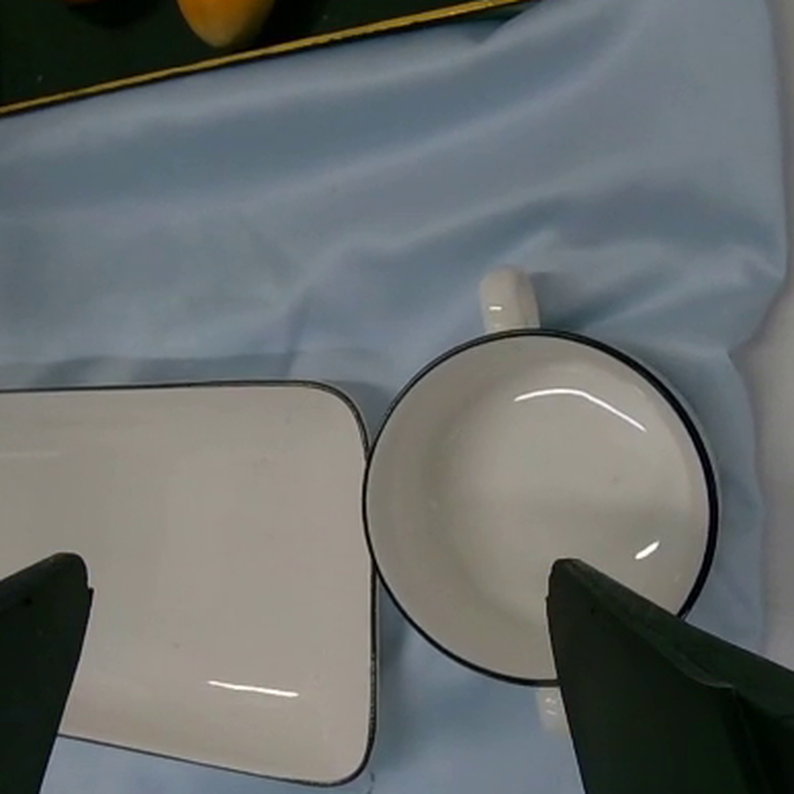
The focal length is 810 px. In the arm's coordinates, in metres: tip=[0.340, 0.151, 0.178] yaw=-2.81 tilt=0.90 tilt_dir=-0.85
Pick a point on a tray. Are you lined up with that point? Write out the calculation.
Tray: pixel (11, 48)
Where the gripper would land if lowered vertically: (514, 504)
Error right in the image: about -0.237 m
Error up in the image: about 0.201 m
Image right, in the arm's axes = (cos(yaw), sin(yaw)) = (cos(-2.81), sin(-2.81)) = (-0.946, -0.326)
Image up, in the arm's axes = (-sin(yaw), cos(yaw)) = (0.326, -0.946)
Move = error right * image right + error up * image up = -0.237 * (-0.946, -0.326) + 0.201 * (0.326, -0.946) = (0.290, -0.113) m
Target = tip + move = (0.340, 0.151) + (0.290, -0.113) = (0.630, 0.038) m
Length of the move = sqrt(0.290^2 + (-0.113)^2) = 0.311 m
Lined up (within 0.02 m)? 0.311 >= 0.02, so no
